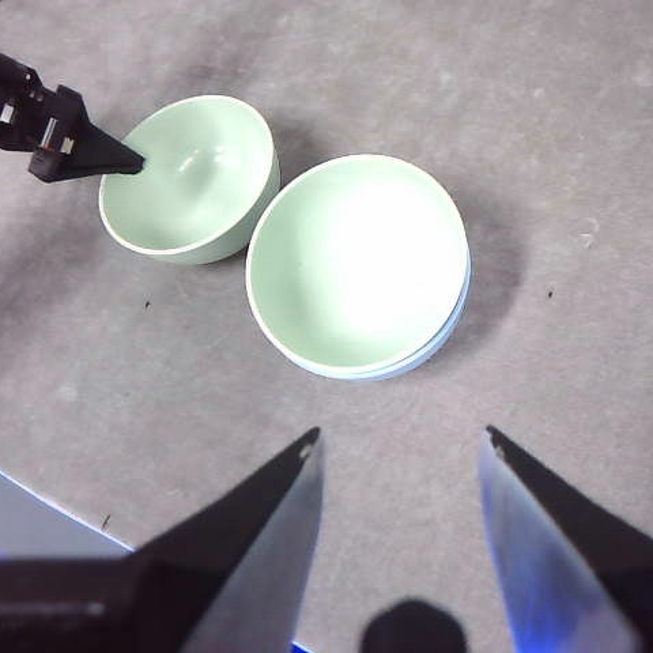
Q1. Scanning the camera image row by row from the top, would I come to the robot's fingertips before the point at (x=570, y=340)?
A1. No.

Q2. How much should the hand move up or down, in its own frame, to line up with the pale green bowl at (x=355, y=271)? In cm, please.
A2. Go 4.9cm down.

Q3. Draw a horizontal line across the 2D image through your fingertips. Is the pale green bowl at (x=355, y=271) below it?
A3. No.

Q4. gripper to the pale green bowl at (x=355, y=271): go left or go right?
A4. From what I can see, left.

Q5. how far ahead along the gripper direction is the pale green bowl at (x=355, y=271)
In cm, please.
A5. Close to 30.0cm.

